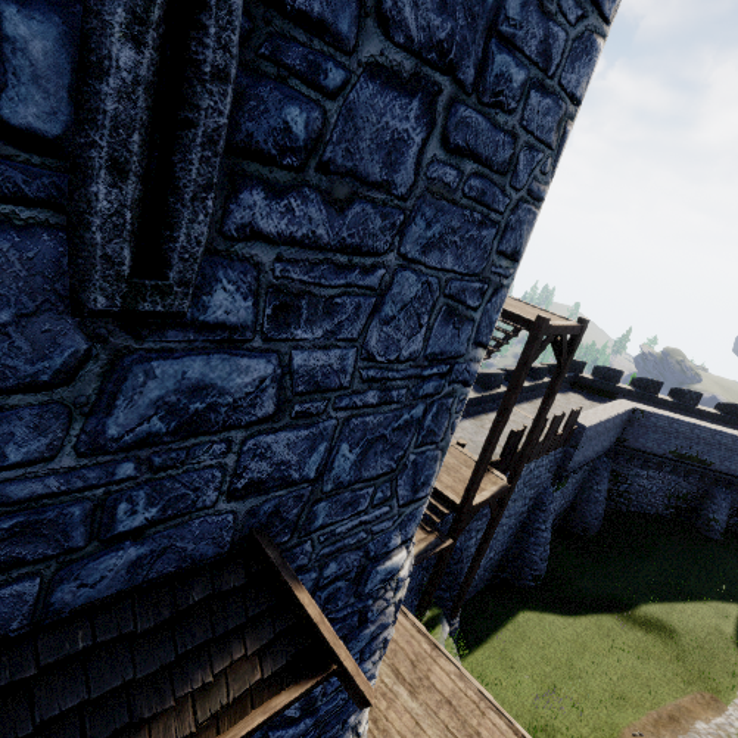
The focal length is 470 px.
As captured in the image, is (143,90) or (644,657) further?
(644,657)

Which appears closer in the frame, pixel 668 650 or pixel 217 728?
pixel 217 728

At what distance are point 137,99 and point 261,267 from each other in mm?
1032

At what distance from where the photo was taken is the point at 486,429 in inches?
862

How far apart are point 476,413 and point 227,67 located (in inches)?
880

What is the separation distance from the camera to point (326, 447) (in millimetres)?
3833

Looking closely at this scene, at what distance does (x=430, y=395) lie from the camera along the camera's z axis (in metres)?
4.66

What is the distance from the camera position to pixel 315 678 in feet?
12.9

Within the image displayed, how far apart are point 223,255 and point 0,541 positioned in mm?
1784

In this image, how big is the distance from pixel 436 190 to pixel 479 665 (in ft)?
66.9

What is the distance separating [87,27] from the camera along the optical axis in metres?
1.66

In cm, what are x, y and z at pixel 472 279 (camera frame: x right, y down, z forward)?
(93, -82, 425)

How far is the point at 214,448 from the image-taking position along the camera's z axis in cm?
301

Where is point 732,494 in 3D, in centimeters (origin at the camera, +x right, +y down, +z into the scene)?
(2386, 815, 3167)

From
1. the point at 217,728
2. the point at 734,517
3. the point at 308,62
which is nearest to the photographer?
the point at 308,62

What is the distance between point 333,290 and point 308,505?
1.92 meters

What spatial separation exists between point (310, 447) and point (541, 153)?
324 cm

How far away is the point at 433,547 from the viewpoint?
13.1 metres

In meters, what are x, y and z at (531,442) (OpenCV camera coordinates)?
(5.26, 2.36, 15.50)

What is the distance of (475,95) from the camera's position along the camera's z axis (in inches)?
127

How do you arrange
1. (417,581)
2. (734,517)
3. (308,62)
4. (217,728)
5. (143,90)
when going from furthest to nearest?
(734,517)
(417,581)
(217,728)
(308,62)
(143,90)

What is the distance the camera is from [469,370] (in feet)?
16.4

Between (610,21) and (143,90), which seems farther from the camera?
(610,21)
